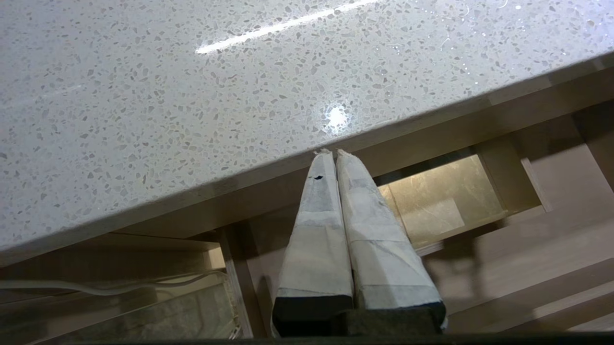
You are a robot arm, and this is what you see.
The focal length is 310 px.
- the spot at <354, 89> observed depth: 8.5 in.
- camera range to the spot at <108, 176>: 8.3 in.
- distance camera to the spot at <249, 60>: 9.0 in.
